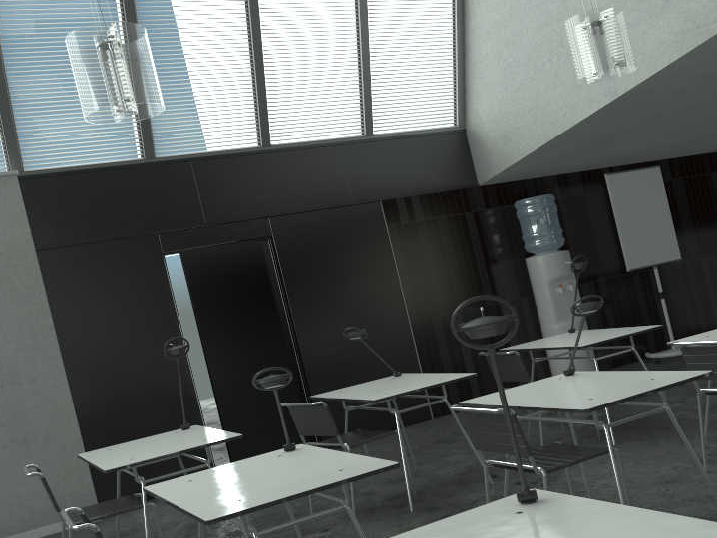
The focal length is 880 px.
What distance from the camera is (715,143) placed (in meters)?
9.34

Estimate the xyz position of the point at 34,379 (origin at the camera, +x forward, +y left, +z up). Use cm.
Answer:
(615, 226, -77)

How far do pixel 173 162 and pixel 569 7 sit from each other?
332cm

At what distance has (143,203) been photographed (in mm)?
6853

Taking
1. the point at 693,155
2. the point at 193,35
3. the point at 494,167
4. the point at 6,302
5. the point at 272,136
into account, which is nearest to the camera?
the point at 6,302

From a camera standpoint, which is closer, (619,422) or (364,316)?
(619,422)

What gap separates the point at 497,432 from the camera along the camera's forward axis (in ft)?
11.8

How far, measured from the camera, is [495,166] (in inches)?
317

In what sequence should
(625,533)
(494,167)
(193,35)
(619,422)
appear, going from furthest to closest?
(494,167)
(193,35)
(619,422)
(625,533)

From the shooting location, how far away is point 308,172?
24.7 feet

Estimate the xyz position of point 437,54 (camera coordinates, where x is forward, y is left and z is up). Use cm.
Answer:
(807, -71, 194)

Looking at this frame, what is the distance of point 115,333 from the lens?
665cm

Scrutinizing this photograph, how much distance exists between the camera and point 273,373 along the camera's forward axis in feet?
23.4

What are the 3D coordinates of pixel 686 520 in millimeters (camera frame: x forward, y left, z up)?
(1849, -693, -532)

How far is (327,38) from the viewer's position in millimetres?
7496

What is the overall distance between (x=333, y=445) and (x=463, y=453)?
143cm

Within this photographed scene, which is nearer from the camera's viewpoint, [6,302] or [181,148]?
[6,302]

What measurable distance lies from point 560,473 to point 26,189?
425cm

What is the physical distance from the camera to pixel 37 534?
238 inches

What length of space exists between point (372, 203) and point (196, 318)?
1972mm

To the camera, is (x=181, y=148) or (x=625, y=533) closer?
(x=625, y=533)

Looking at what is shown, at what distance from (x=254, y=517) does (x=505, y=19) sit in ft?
15.3

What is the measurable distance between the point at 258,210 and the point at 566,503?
5.40 meters
